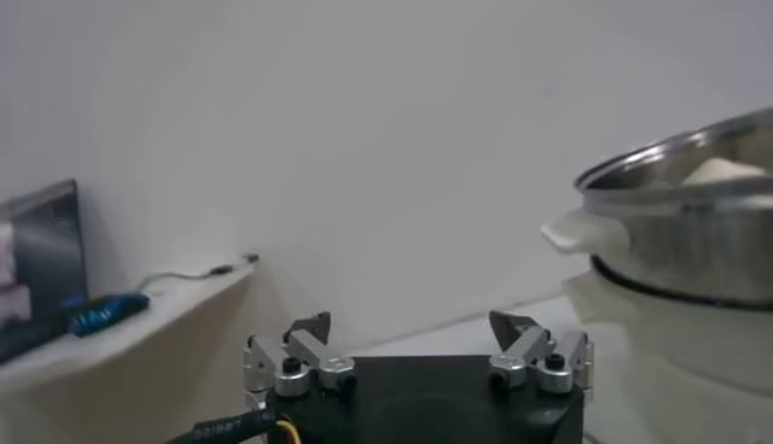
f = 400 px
Operator: Where along the depth axis is the white handle @ [581, 233], counting from the camera (inches)? Roughly is fine. Answer in JSON.
Robot: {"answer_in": 11}
Operator: I'd like the real length of the white handle @ [581, 233], please. (Unit: inches) Roughly is fine. Answer in JSON.
Robot: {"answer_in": 3}
